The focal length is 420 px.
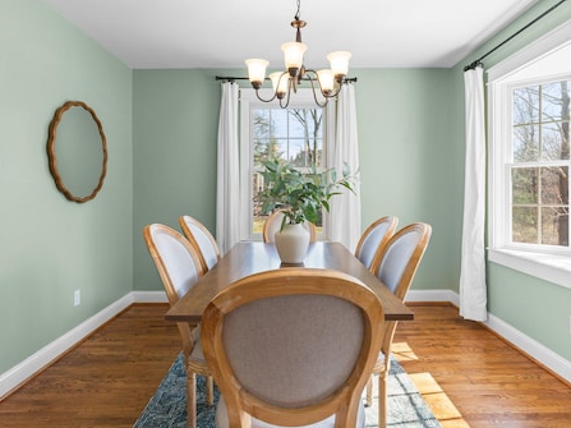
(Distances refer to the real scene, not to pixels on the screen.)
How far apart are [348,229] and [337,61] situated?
2150 millimetres

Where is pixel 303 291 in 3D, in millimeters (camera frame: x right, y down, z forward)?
(43, 184, 1006)

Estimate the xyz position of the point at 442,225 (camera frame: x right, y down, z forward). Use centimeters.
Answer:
(165, 11, 435)

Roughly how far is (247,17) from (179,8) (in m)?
0.49

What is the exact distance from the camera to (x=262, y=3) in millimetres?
2807

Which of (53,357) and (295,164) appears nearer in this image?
(53,357)

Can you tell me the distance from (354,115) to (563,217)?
205 cm

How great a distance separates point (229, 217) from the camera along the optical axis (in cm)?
426

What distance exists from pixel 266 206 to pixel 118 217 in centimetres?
256

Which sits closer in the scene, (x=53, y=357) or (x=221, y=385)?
(x=221, y=385)

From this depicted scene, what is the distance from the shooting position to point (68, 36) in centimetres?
315

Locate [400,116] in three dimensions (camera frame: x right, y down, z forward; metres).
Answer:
(1.21, -1.02, 4.31)

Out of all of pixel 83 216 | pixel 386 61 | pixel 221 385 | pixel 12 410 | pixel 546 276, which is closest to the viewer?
pixel 221 385

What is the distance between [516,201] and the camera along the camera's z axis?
136 inches

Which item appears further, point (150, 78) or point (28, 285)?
point (150, 78)

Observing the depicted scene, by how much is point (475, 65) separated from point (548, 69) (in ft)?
2.30

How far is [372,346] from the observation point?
114 centimetres

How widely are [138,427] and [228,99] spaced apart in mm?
3063

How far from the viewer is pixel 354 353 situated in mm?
1169

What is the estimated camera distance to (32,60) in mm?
2704

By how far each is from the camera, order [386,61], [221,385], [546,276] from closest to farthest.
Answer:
[221,385]
[546,276]
[386,61]

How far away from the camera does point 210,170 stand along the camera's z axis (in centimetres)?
439

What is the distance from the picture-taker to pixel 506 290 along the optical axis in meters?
3.35
